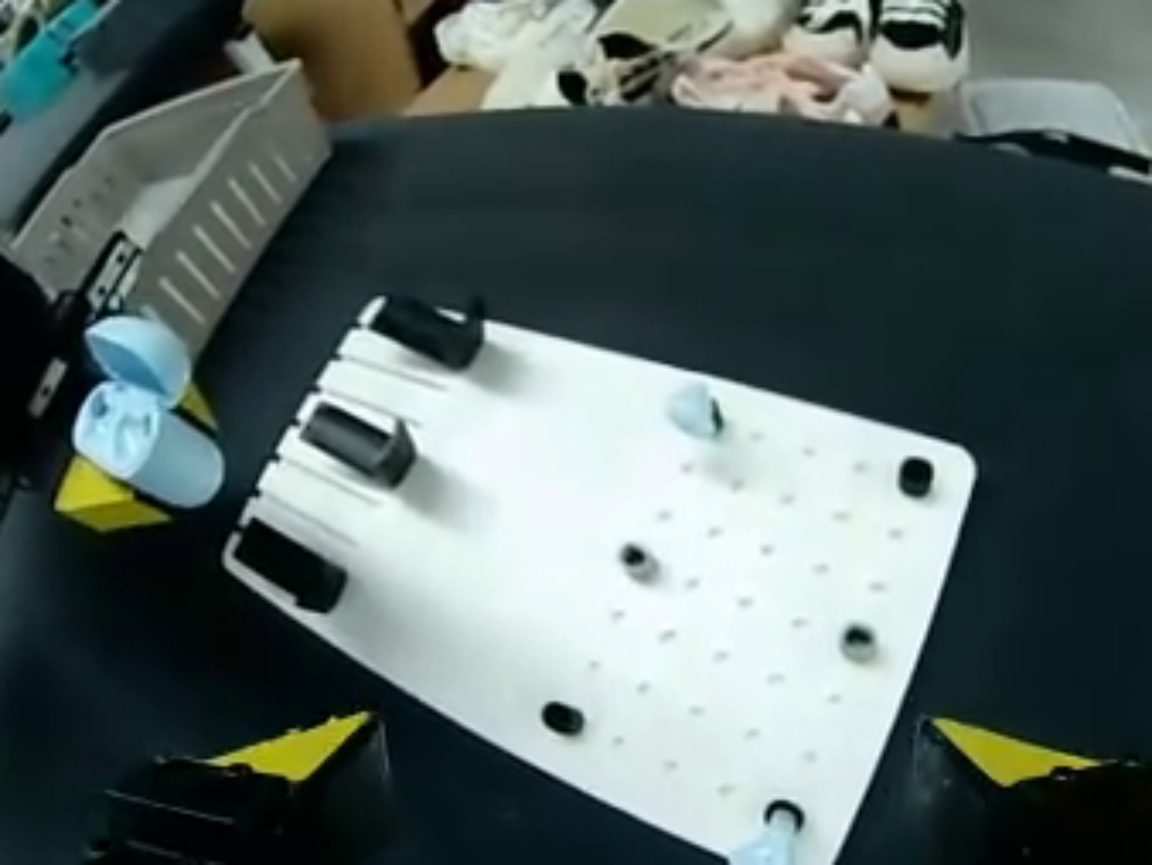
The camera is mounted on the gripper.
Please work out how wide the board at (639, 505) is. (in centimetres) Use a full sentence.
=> The true width of the board at (639, 505) is 15.9 centimetres.
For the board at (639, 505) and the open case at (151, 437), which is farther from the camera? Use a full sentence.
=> For the board at (639, 505) versus the open case at (151, 437), the deeper object is the board.
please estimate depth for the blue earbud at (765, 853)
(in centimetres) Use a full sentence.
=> Along the camera's viewing axis, the blue earbud at (765, 853) is 17.2 centimetres out.
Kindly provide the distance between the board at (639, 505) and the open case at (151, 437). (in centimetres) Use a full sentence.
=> Measured point to point, the board at (639, 505) and the open case at (151, 437) are 16.8 centimetres apart.
